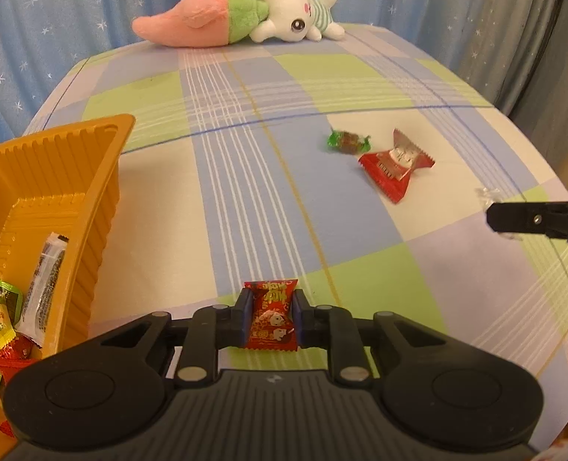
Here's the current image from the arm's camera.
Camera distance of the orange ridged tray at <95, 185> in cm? 14.0 centimetres
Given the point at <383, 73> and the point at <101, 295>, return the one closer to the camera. the point at <101, 295>
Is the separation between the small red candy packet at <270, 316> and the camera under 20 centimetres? yes
